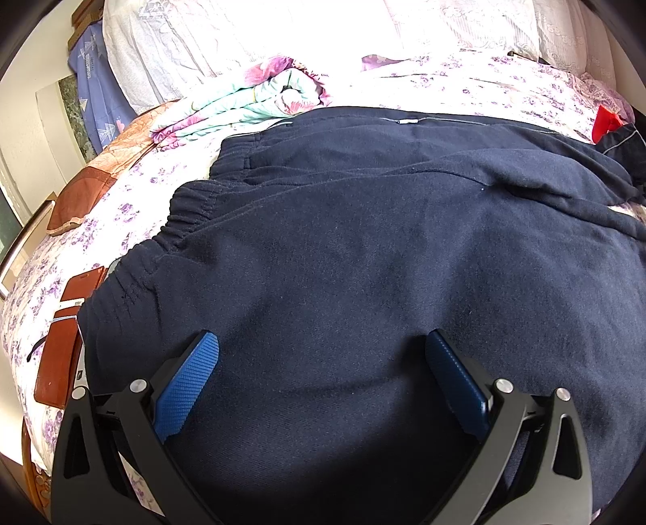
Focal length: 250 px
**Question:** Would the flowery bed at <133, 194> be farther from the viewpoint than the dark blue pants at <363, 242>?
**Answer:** Yes.

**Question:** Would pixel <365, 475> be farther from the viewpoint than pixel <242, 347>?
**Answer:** No.

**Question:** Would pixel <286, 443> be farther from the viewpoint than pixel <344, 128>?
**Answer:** No.

